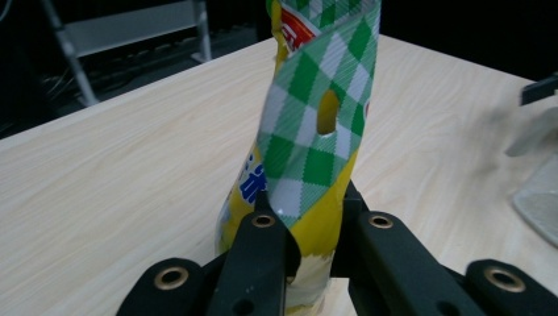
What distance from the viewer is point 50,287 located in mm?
204

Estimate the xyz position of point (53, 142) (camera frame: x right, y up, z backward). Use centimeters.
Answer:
(-25.2, 1.7, -31.6)

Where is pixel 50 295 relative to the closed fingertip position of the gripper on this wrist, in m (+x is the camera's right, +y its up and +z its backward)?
(-0.171, -0.090, -0.087)

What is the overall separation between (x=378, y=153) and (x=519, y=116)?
253 millimetres

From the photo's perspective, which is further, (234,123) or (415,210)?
(234,123)

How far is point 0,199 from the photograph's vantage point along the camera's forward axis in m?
0.26

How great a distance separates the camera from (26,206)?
0.25m

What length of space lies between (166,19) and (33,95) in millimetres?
883

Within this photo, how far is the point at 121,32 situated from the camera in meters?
1.49

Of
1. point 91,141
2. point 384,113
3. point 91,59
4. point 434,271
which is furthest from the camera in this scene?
point 91,59

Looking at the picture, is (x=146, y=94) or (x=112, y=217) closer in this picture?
(x=112, y=217)

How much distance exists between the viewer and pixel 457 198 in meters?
0.29

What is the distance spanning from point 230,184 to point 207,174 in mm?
29

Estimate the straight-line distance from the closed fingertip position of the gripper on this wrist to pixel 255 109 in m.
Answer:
0.28

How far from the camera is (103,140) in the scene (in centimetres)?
32.4

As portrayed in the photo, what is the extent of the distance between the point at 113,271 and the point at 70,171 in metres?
0.13

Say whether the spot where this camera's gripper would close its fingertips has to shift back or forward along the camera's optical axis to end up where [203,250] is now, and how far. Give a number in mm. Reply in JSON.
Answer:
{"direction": "forward", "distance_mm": 118}

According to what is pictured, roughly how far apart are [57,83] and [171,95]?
152.2 cm

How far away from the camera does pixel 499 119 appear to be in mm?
403

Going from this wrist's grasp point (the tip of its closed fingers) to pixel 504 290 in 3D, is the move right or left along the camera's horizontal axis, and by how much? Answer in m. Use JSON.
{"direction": "right", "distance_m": 0.032}

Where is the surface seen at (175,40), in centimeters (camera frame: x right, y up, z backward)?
(-78.4, 89.4, -215.2)

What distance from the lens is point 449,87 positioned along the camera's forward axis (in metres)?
0.46

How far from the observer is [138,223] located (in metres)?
0.25

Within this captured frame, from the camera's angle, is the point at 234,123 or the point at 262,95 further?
the point at 262,95

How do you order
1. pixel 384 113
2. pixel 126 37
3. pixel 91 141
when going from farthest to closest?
pixel 126 37
pixel 384 113
pixel 91 141

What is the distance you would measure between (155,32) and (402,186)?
174.1 cm

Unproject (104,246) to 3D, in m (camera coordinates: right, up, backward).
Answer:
(-0.141, -0.072, -0.229)
